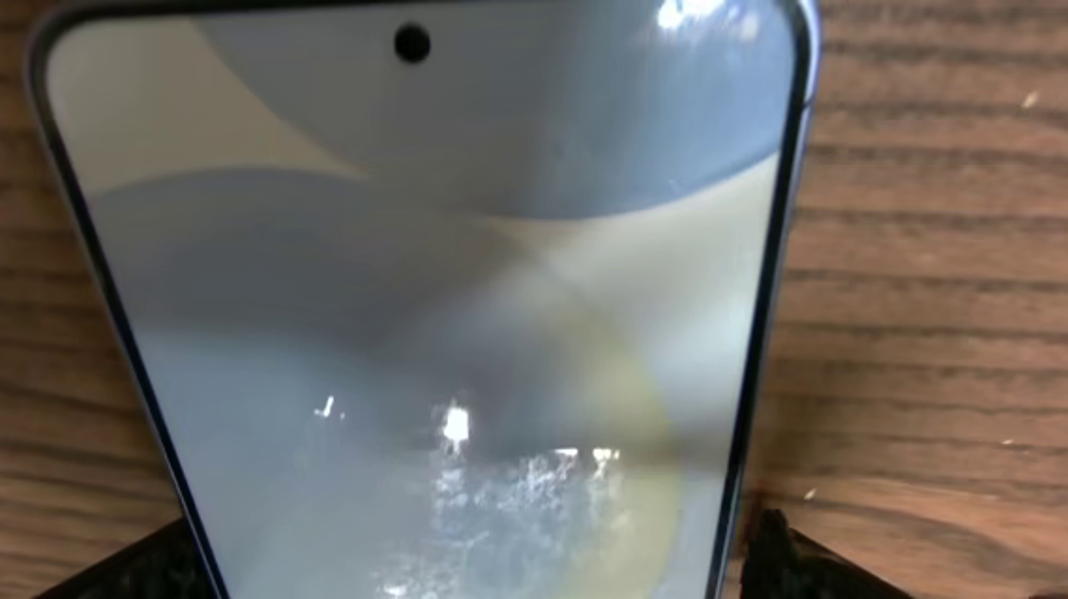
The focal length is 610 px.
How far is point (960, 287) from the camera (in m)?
0.08
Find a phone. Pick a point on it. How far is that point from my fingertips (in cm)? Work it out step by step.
Where the fingertips would meet: at (484, 553), depth ≈ 9.5 cm
Phone: at (433, 203), depth ≈ 6.7 cm
Ahead = object depth − fingertip depth = 6.7 − 9.5 = -2.8 cm
Right of the fingertips ≈ -0.5 cm
Down from the fingertips ≈ -4.9 cm
Distance = √(ahead² + right² + down²) = √((-2.8)² + (-0.5)² + (-4.9)²) = 5.7 cm
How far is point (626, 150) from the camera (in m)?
0.07
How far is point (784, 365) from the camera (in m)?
0.08
